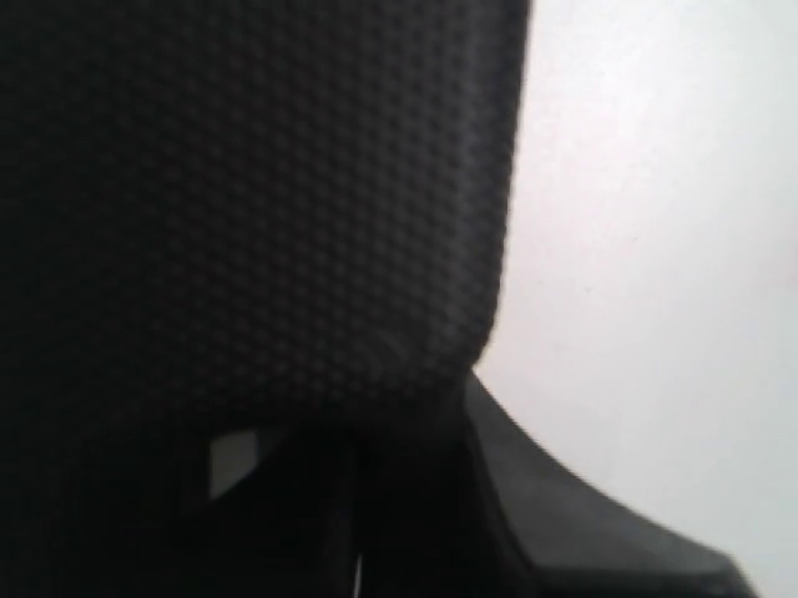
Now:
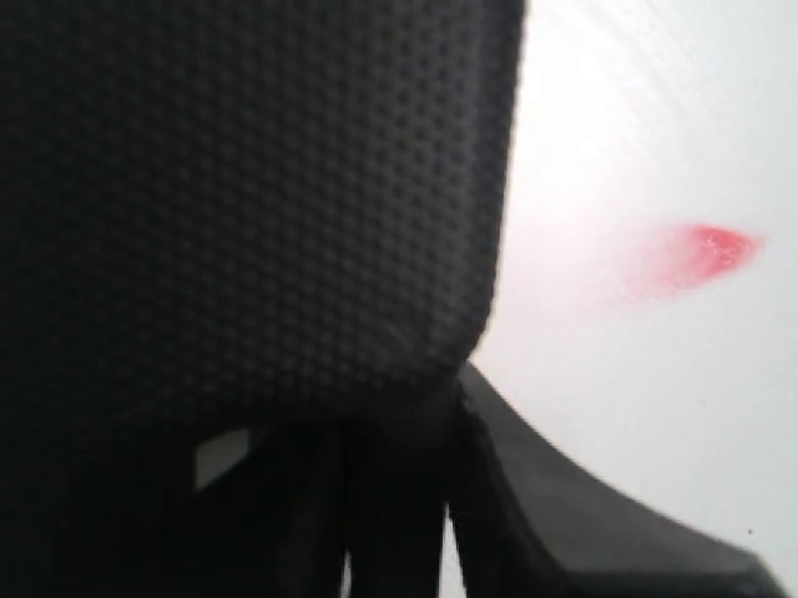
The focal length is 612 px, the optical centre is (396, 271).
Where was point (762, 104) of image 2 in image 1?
out of view
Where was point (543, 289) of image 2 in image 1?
[714, 270]
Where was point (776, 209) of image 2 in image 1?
out of view
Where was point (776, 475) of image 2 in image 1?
out of view
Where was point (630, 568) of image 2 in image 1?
on the gripper
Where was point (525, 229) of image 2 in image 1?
[701, 210]
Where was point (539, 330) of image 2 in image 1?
[707, 311]
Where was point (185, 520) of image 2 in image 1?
on the gripper
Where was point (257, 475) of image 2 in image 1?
on the gripper
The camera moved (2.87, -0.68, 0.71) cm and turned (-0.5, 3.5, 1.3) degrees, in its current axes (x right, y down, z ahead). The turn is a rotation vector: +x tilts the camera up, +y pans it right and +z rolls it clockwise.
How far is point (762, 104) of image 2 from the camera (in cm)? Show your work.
Same point in image 1: out of view, so can't triangulate
Depth ≈ 13.0 cm
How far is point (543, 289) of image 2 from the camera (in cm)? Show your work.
Same point in image 1: (714, 270)
Lens distortion: small
With the camera's turn undone = (714, 270) rotated by (0.5, -3.5, -1.3) degrees = (668, 258)
Shift in x = 668 - 543 = 125 px
Pixels from centre = 668 - 396 = 272 px
Depth = (focal length * move right - pixels from centre * move ahead) / shift = (612 * 2.87 - 272 * 0.71) / 125 = (1756.44 - 193.12) / 125 = 1563.32 / 125 = 12.5 cm
